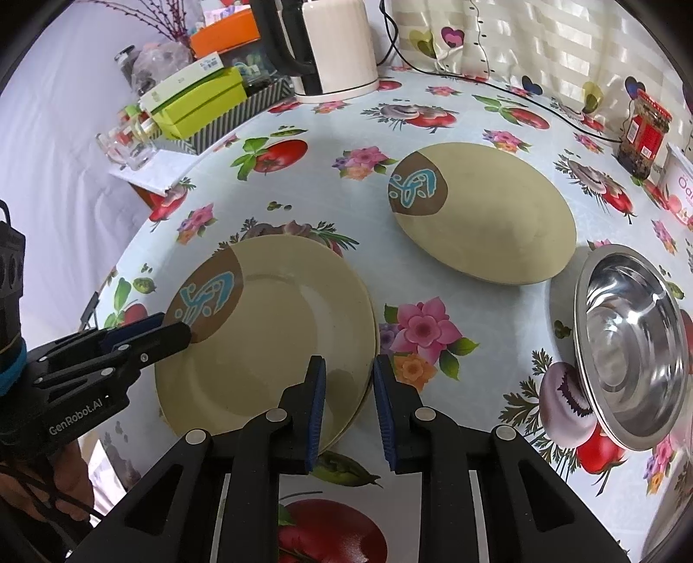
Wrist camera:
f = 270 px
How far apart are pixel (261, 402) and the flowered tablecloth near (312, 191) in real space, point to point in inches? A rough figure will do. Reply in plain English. Somewhere around 7 inches.
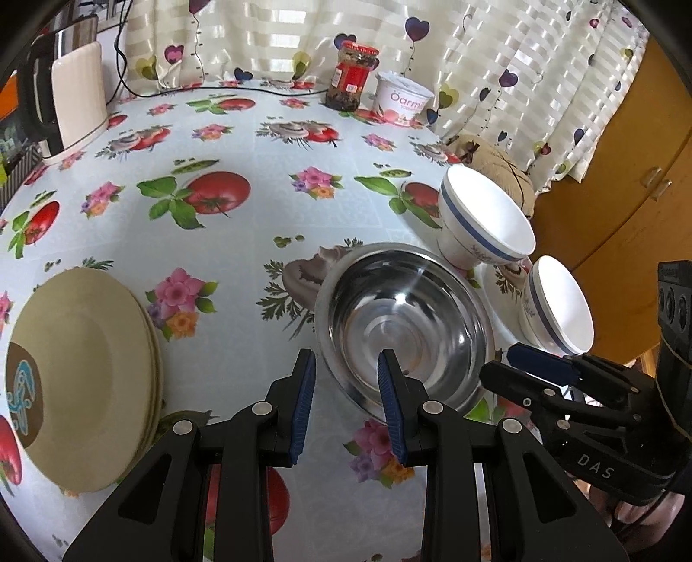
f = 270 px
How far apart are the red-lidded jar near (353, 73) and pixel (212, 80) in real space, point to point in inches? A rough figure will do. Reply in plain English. Somewhere around 12 inches.
